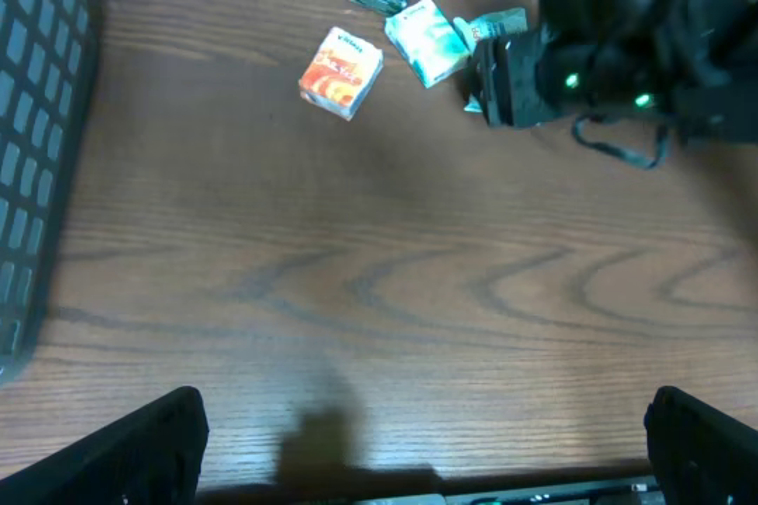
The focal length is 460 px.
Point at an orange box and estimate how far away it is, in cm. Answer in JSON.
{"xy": [348, 62], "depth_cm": 42.1}
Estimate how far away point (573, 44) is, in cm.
30.6
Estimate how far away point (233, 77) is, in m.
0.425
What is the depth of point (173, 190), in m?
0.394
